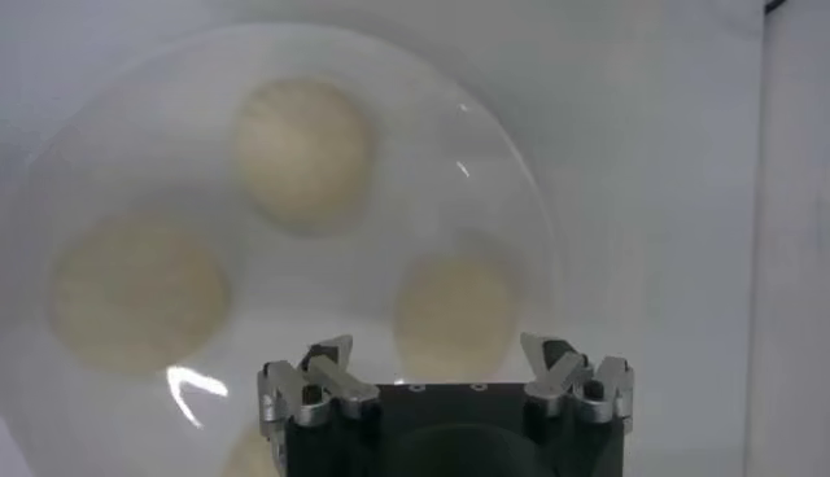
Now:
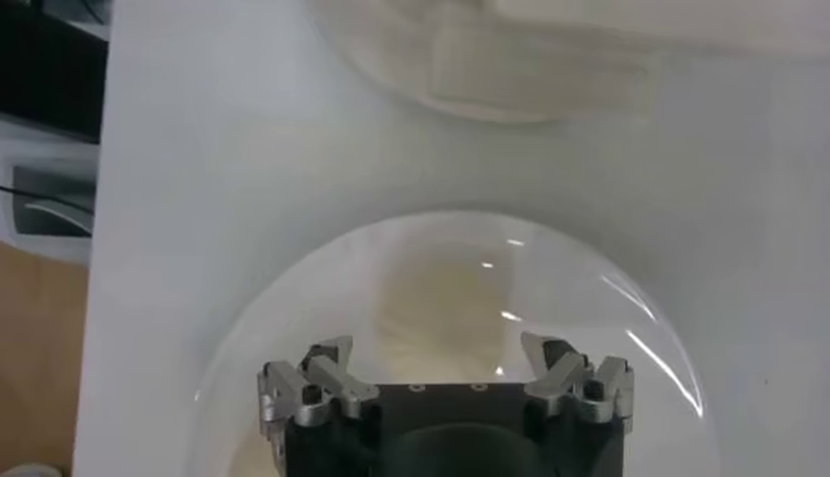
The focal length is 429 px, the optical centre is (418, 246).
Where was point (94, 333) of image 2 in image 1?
out of view
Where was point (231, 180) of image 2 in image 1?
out of view
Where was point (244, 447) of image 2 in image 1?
[79, 264]
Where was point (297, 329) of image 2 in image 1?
[145, 137]
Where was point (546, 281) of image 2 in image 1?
[408, 110]
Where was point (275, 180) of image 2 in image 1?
out of view
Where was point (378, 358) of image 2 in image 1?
[237, 177]
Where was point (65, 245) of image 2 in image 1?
out of view
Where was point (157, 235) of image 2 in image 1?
out of view
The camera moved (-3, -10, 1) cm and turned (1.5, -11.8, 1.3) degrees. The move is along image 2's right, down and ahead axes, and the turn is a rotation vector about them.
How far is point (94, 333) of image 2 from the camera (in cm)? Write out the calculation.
Match in image 1: out of view, so can't triangulate
Estimated depth ≈ 26.1 cm
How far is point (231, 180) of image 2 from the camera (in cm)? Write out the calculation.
Match in image 1: out of view, so can't triangulate
Estimated depth ≈ 26.7 cm
